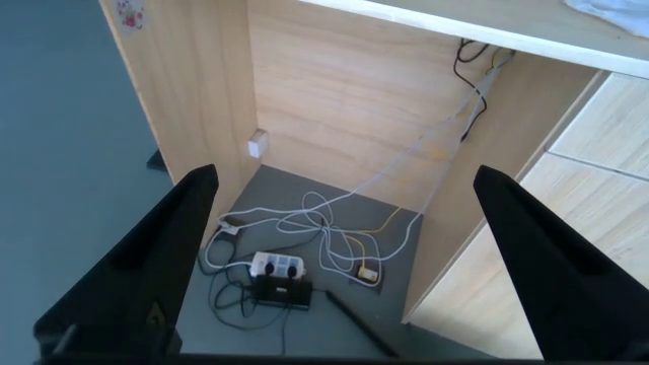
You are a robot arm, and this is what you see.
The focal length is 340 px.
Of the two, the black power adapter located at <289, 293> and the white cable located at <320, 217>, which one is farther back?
the white cable

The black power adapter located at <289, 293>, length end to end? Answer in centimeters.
18.5 centimeters

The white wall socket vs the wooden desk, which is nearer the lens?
the wooden desk

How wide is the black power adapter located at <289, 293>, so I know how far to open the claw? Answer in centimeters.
8.7 centimeters

